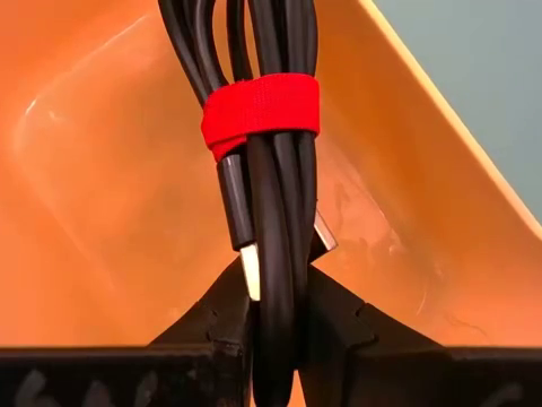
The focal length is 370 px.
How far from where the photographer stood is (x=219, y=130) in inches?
3.20

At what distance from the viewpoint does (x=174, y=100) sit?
0.494 feet

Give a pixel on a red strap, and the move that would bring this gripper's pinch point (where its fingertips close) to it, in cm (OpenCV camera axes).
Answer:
(259, 111), offset (-0.3, -4.0, -3.2)

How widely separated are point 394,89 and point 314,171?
55 mm

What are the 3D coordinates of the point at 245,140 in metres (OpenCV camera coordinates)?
(-0.006, -0.014, 0.080)

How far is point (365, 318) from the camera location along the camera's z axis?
0.07 metres

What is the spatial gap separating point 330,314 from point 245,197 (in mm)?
30

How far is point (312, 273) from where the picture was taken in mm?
92

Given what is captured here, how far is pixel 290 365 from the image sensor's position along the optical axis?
0.253 ft

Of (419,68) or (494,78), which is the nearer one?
(419,68)

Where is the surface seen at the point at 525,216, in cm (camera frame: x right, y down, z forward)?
(7.4, 0.4, 11.3)

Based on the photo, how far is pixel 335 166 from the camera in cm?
15.5

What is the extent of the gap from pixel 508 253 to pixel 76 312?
0.15m

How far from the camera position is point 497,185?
11.2 cm

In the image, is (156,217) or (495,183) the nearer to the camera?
(495,183)

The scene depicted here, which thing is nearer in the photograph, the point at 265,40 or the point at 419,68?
the point at 265,40

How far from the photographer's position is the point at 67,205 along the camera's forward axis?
14.1 cm

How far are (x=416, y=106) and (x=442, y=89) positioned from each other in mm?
60
